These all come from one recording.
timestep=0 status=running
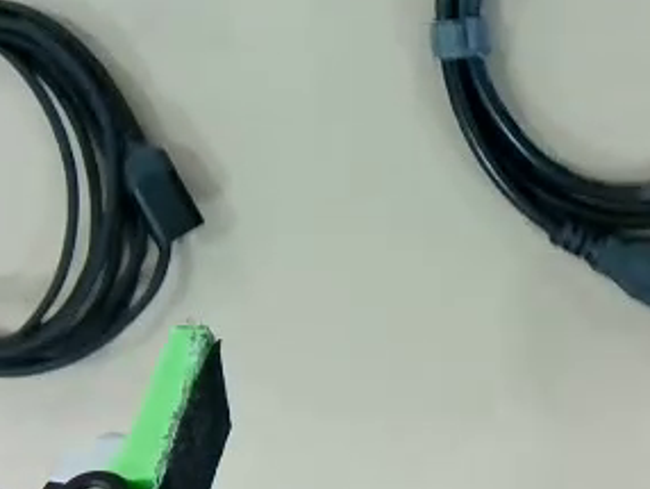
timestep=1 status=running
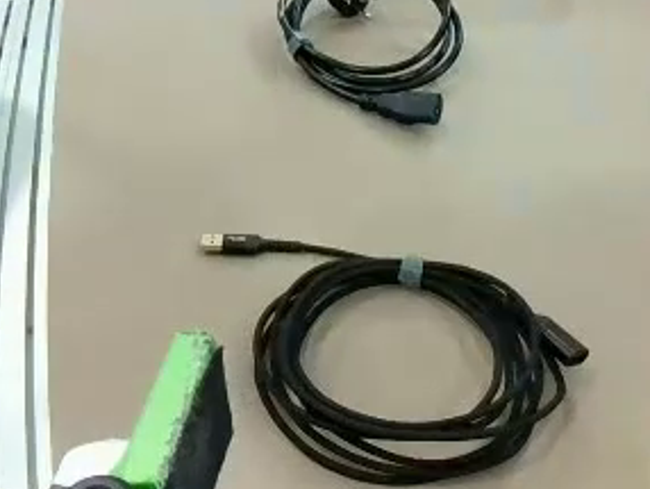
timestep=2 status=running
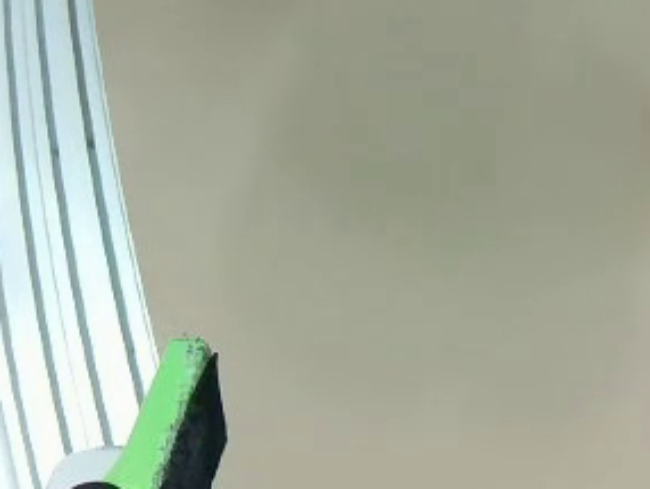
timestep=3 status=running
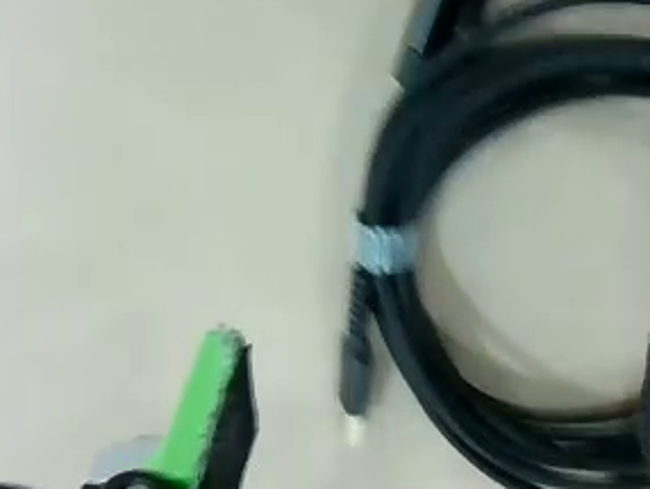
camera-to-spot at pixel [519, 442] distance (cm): 22.3
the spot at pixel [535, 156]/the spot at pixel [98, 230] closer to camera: spot at pixel [535, 156]
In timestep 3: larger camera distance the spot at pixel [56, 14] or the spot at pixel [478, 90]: spot at pixel [56, 14]
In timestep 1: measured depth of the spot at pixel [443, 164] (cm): 55.2
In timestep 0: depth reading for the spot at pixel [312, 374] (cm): 30.0
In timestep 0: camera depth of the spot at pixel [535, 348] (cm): 28.8
